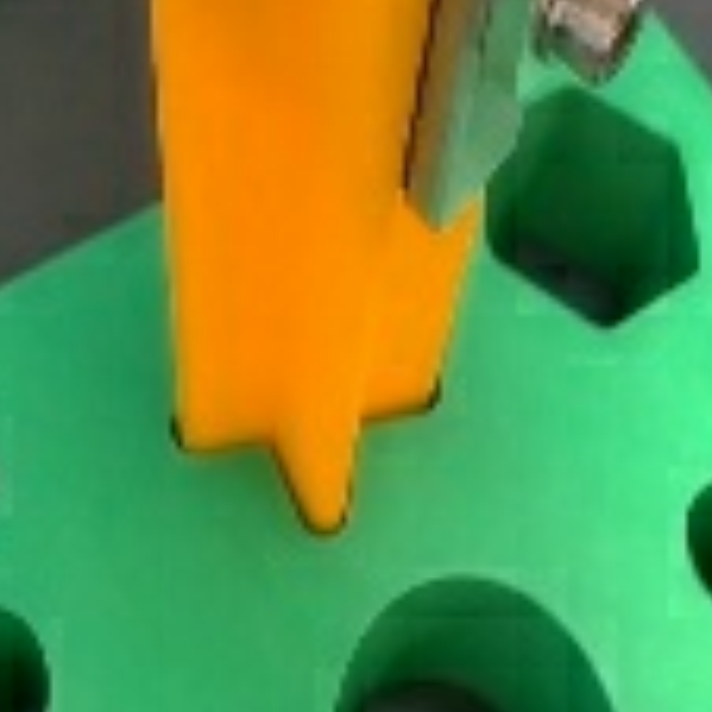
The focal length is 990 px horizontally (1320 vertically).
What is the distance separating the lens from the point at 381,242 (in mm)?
148

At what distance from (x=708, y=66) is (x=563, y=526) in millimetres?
170

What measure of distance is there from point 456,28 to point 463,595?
0.357ft

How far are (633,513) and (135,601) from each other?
3.91 inches

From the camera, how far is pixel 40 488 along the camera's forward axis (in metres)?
0.198

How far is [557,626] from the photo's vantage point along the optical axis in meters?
0.198

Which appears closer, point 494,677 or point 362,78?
point 362,78

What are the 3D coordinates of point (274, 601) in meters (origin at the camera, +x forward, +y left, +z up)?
(0.194, 0.016, -0.035)

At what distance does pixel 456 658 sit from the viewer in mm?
225

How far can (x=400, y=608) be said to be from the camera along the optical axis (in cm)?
20.0

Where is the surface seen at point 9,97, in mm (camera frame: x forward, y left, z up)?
(300, 110, 61)

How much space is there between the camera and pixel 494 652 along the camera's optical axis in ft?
0.714

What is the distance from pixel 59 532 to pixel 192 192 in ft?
0.240

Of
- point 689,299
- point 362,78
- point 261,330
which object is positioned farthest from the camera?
point 689,299

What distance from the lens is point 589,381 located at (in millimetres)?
218

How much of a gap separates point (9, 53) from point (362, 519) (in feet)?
0.604

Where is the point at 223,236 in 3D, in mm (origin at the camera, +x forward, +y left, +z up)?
(156, 21, 14)

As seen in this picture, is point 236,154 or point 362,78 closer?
point 362,78

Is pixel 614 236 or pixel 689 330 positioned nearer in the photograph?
pixel 689 330

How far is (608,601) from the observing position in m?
0.199

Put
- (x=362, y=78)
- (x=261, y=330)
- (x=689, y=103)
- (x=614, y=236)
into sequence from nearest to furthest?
1. (x=362, y=78)
2. (x=261, y=330)
3. (x=689, y=103)
4. (x=614, y=236)

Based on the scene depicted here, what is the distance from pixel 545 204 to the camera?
10.91 inches
